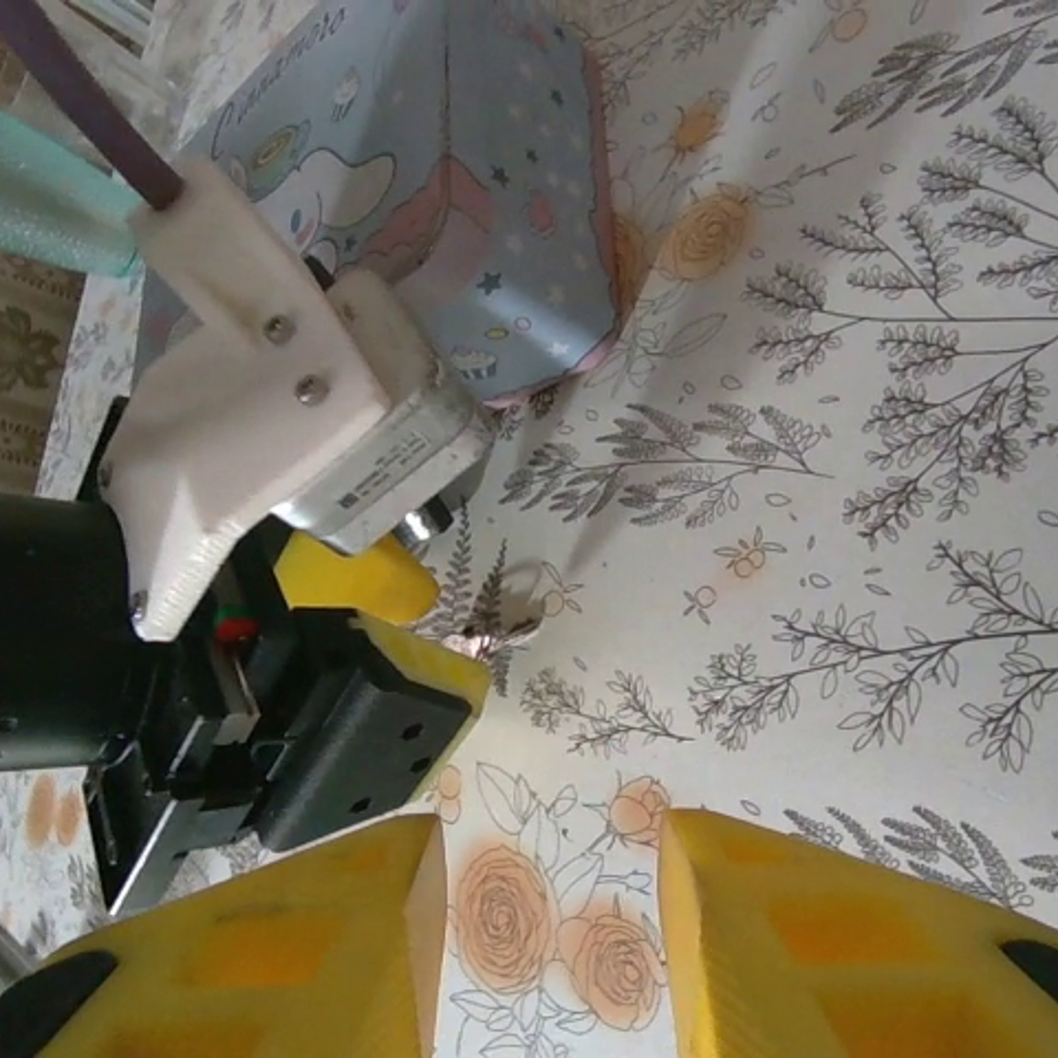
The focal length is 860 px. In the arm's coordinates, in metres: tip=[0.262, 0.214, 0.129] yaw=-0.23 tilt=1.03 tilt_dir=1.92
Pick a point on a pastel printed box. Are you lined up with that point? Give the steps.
Pastel printed box: pixel (415, 142)
Going straight down, the gripper lands at: (934, 843)
Error right in the image ~ -0.072 m
Error up in the image ~ 0.173 m
Image right, in the arm's axes = (cos(yaw), sin(yaw)) = (cos(-0.23), sin(-0.23)) = (0.974, -0.228)
Image up, in the arm's axes = (-sin(yaw), cos(yaw)) = (0.228, 0.974)
Move = error right * image right + error up * image up = -0.072 * (0.974, -0.228) + 0.173 * (0.228, 0.974) = (-0.031, 0.185) m
Target = tip + move = (0.262, 0.214) + (-0.031, 0.185) = (0.231, 0.399) m
Length of the move = sqrt((-0.031)**2 + 0.185**2) = 0.188 m
Lined up (within 0.02 m)? 0.188 >= 0.02, so no
